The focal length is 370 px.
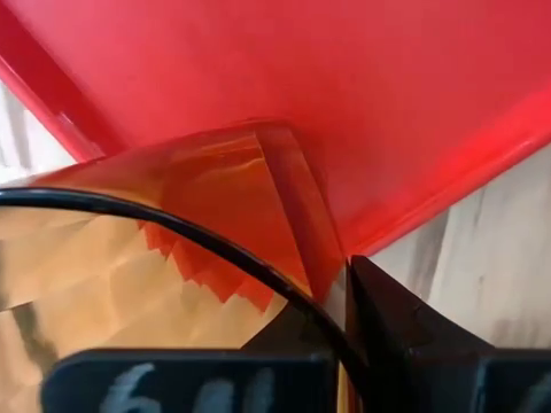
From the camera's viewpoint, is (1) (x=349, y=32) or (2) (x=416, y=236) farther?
(2) (x=416, y=236)

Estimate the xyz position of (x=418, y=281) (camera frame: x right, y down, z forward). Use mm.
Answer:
(92, 48, 229)

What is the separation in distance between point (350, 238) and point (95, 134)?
16.0 cm

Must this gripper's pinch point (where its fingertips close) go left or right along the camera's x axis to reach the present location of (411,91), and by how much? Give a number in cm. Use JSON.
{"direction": "right", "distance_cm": 5.2}

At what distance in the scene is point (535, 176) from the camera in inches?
7.72

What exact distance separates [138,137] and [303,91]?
10.2 centimetres

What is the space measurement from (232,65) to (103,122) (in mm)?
85

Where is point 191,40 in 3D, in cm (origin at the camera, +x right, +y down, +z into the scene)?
(-4.5, -9.0, 20.7)

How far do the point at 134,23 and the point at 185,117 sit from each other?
5.5cm

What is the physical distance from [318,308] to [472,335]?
27mm

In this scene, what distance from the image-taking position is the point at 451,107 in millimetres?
192

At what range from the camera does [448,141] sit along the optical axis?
0.649ft

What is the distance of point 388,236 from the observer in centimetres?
20.2

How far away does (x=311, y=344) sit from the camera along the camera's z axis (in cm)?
5.8

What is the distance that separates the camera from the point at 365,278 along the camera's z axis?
0.086m

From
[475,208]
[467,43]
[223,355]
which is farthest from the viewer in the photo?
[475,208]

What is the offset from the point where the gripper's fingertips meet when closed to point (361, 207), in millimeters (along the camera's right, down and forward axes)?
(30, -20, 110)

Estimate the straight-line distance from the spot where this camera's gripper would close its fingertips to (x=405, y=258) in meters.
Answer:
0.134

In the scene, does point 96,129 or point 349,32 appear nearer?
point 349,32

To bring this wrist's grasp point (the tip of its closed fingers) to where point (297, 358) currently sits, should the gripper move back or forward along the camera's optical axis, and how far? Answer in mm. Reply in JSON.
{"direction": "back", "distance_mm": 73}

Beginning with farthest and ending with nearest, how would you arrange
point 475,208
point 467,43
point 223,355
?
point 475,208 → point 467,43 → point 223,355

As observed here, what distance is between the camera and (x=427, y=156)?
202mm

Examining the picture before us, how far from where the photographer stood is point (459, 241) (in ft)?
0.710

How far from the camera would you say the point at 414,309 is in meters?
0.069

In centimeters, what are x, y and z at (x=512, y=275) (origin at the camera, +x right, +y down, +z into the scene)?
(14.9, 4.4, 21.8)

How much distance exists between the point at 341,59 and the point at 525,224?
144 millimetres
